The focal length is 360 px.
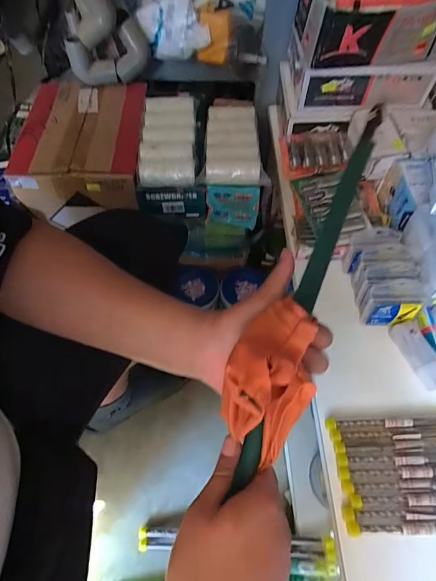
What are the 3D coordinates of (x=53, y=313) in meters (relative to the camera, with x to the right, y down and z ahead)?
(-0.157, 0.022, 0.335)

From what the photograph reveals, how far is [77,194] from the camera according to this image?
2.013ft

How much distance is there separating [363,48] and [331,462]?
1.920 ft

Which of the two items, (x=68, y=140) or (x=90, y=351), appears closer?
(x=90, y=351)

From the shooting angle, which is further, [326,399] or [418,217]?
[418,217]

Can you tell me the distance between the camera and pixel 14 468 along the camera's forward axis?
359mm

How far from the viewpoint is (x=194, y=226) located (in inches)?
27.33

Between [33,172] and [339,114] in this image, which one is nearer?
[33,172]

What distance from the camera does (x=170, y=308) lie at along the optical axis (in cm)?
31.9

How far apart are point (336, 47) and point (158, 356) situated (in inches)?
20.71

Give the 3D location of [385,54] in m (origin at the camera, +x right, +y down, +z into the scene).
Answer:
(0.260, -0.366, 0.552)

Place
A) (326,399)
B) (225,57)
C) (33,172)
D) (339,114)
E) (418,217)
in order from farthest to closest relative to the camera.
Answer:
(225,57) > (339,114) > (33,172) > (418,217) > (326,399)

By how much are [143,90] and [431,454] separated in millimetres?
760

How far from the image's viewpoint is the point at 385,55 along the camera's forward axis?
21.78 inches

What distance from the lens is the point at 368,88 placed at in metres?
0.60

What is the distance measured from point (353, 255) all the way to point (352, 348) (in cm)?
13.8

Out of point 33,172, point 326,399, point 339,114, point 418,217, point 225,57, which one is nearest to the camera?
point 326,399

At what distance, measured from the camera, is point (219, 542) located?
23.3 cm

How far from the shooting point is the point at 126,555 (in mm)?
657

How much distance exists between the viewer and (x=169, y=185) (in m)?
0.59

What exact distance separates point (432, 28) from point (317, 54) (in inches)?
6.85

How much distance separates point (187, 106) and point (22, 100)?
37.3cm

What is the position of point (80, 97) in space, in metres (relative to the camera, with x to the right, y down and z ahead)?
(-0.265, -0.371, 0.673)
